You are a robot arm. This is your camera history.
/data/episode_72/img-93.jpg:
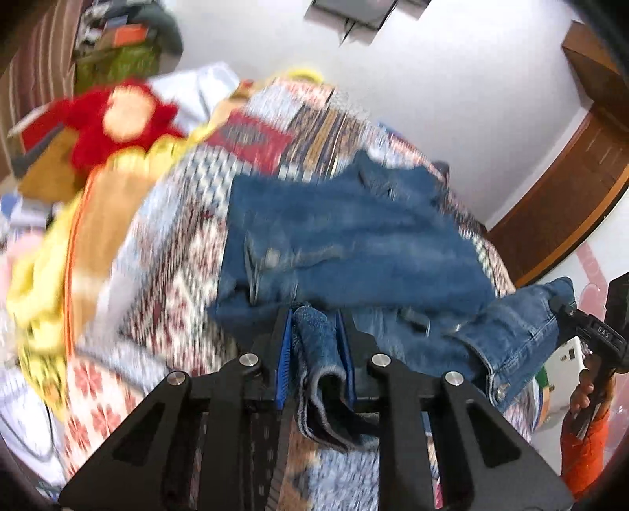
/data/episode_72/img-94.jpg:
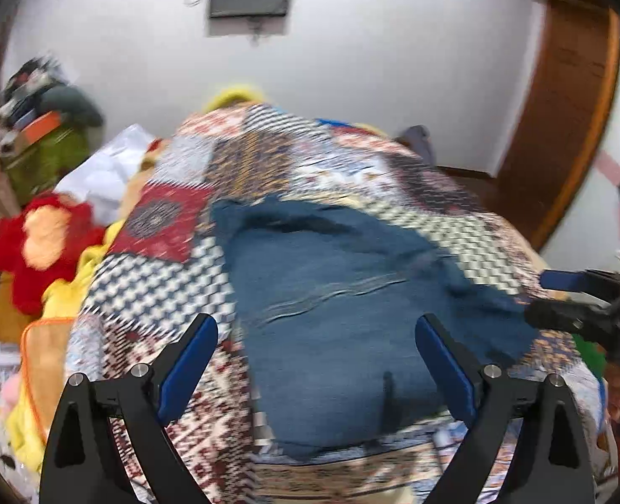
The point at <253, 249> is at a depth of 28 cm.
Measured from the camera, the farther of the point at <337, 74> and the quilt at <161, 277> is the point at <337, 74>.
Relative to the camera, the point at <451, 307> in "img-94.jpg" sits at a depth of 22 cm.
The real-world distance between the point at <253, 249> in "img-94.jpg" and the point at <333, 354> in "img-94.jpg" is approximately 15 cm.
